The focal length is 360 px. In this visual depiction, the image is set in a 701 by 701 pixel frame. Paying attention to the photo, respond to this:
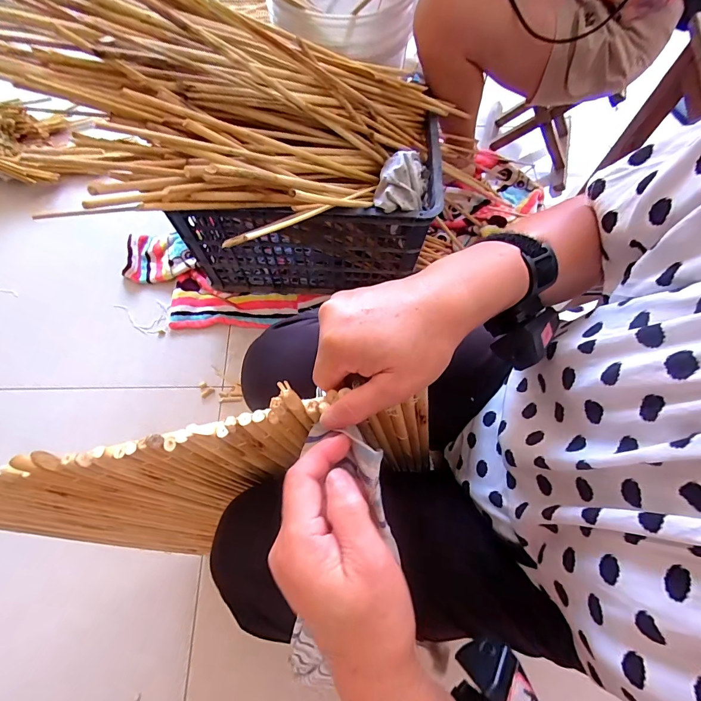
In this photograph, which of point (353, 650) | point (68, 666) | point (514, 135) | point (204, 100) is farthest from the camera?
point (514, 135)

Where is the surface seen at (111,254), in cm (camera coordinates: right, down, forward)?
(-56.8, -22.8, 86.5)

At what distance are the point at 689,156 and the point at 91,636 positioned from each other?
97.1 cm

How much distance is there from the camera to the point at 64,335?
0.811 m

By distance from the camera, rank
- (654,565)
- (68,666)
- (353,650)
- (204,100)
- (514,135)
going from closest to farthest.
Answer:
(353,650) → (654,565) → (204,100) → (68,666) → (514,135)

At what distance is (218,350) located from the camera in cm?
80.1

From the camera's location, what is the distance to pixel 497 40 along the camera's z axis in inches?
23.27

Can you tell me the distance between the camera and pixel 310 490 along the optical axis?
0.205 meters

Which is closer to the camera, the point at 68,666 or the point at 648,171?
the point at 648,171

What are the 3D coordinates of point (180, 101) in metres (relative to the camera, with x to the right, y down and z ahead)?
(-0.208, -0.306, 0.447)

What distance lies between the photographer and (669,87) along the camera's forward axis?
64.3 cm

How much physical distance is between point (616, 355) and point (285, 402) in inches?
8.50

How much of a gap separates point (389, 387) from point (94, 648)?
76.7 cm

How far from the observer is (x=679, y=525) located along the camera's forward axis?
18.0 cm

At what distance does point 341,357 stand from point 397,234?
0.503m

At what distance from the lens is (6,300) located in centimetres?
84.5

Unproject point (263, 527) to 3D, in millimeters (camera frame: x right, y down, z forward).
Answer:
(-166, 336, 692)

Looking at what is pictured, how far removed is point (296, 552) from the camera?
18.6 centimetres

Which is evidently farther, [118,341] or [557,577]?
[118,341]

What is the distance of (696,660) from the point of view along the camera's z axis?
178 millimetres

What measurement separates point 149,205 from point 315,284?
449 mm

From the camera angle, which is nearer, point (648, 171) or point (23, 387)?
point (648, 171)

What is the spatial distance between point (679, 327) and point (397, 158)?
51.0 centimetres
